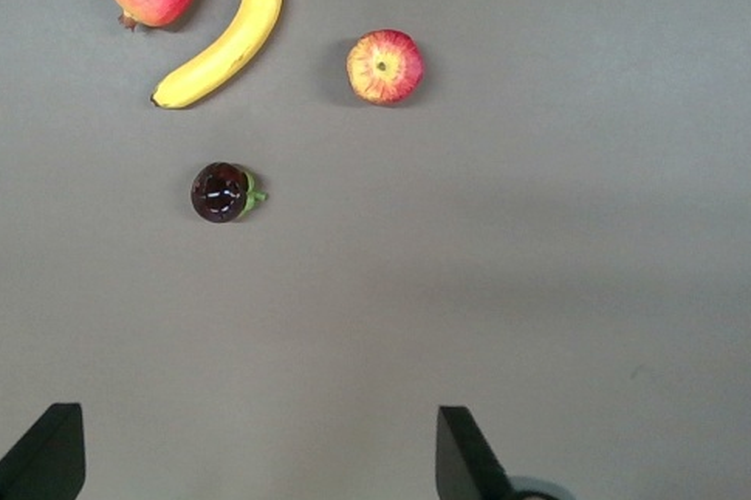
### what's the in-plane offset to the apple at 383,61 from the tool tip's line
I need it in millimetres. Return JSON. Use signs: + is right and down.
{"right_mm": 88, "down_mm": -165}

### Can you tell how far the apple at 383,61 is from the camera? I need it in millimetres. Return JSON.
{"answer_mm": 551}

